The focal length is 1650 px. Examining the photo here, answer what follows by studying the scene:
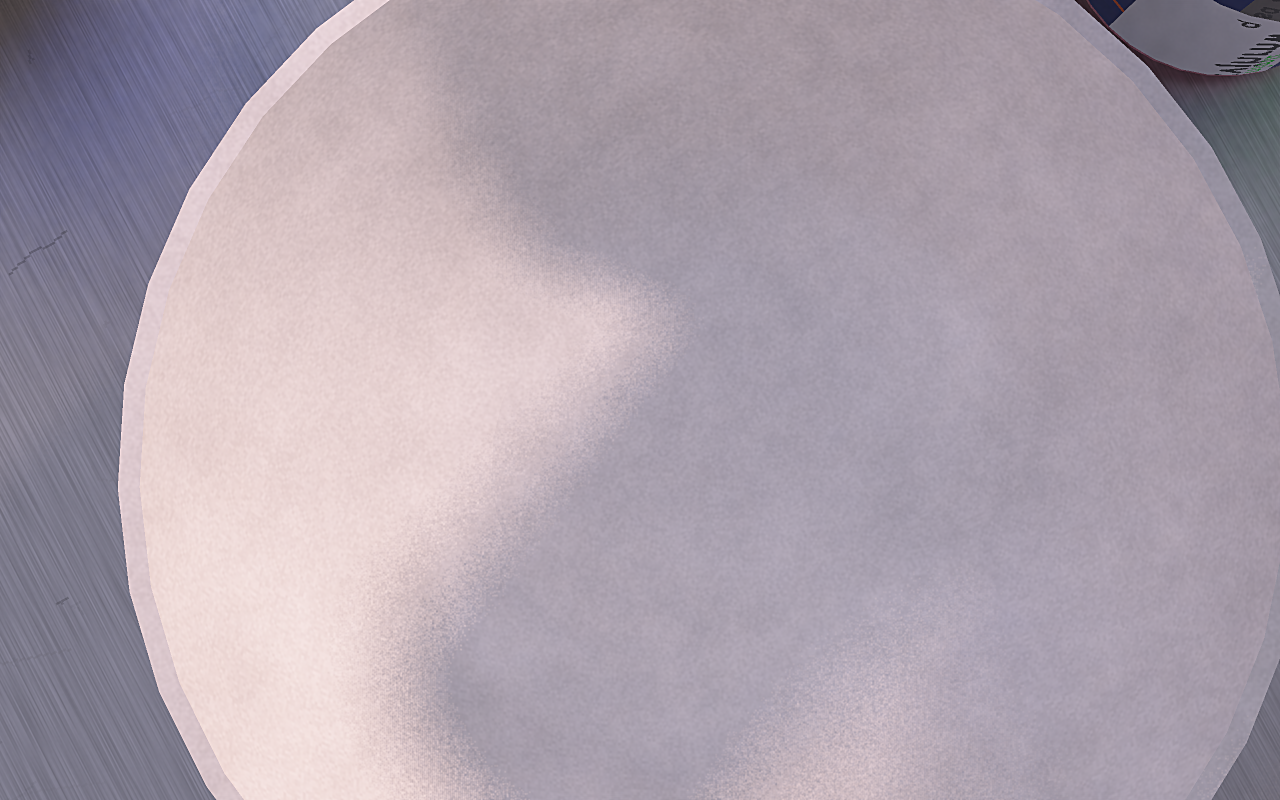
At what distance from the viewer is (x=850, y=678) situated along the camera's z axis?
0.269 m

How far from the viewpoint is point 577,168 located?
0.267m

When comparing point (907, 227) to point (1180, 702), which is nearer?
point (1180, 702)

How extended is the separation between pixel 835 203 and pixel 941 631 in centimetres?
7.2

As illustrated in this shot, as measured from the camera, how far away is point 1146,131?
0.232 m

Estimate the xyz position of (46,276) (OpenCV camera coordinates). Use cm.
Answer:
(-10.0, -2.1, 27.8)

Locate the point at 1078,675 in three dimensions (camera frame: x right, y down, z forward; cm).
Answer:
(6.7, 4.2, 25.0)

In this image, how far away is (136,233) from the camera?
10.94 inches

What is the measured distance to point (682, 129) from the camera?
0.265m

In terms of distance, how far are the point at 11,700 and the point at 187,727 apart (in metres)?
0.066

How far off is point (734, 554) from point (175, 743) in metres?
0.098

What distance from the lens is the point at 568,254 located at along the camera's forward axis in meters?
0.272

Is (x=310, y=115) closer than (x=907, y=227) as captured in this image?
Yes

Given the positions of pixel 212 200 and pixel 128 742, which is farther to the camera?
pixel 128 742

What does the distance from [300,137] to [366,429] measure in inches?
1.98

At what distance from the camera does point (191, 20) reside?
28.0 centimetres

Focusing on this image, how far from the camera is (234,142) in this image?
228 millimetres
